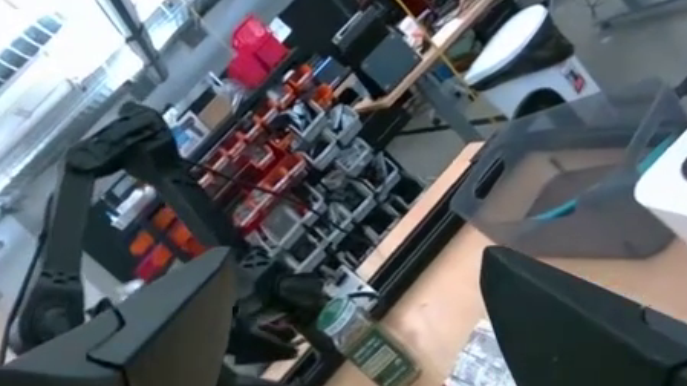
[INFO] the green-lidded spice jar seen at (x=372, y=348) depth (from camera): 485 millimeters
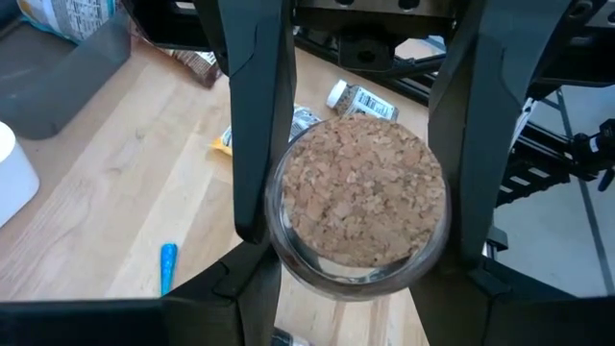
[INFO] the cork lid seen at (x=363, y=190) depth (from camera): 58 millimeters
